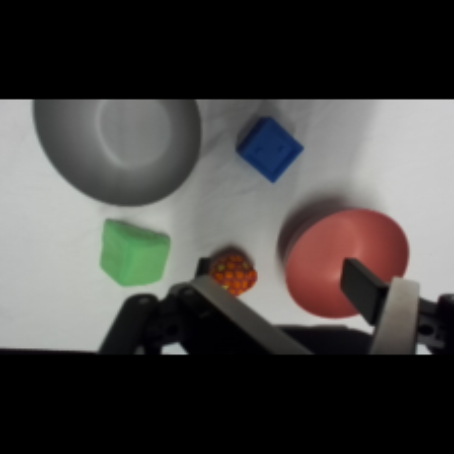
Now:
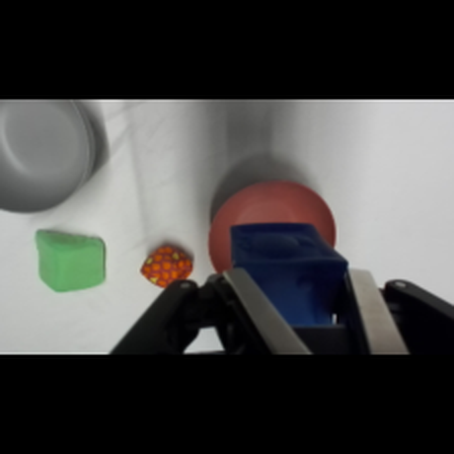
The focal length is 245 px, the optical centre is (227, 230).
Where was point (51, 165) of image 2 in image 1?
[137, 156]
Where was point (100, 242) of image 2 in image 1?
[168, 240]
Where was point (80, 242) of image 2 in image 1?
[150, 238]
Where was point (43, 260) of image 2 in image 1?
[110, 251]
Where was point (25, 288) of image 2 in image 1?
[78, 274]
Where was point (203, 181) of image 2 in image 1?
[283, 196]
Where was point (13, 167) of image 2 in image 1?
[99, 152]
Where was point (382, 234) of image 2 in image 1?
[432, 270]
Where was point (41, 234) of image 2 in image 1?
[112, 224]
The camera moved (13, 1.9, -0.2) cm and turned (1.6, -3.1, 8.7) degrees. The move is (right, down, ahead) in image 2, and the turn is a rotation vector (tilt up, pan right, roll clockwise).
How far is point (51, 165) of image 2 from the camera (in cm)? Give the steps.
Same point in image 1: (137, 156)
Lens distortion: small
Without the rotation = (137, 156) rotated by (-1.6, 3.1, -8.7) degrees = (143, 178)
Parallax in x = 143 - 51 = 92 px
Pixels from centre = 143 - 227 = -84 px
Depth = (focal length * move right - pixels from centre * move ahead) / parallax = (245 * 13 - (-84) * (-0.2)) / 92 = (3185 - 16.8) / 92 = 3168.2 / 92 = 34.4 cm
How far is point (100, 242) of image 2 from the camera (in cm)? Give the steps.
Same point in image 1: (168, 240)
Lens distortion: small
Without the rotation = (168, 240) rotated by (-1.6, 3.1, -8.7) degrees = (184, 254)
Parallax in x = 184 - 100 = 84 px
Pixels from centre = 184 - 227 = -43 px
Depth = (focal length * move right - pixels from centre * move ahead) / parallax = (245 * 13 - (-43) * (-0.2)) / 84 = (3185 - 8.6) / 84 = 3176.4 / 84 = 37.8 cm
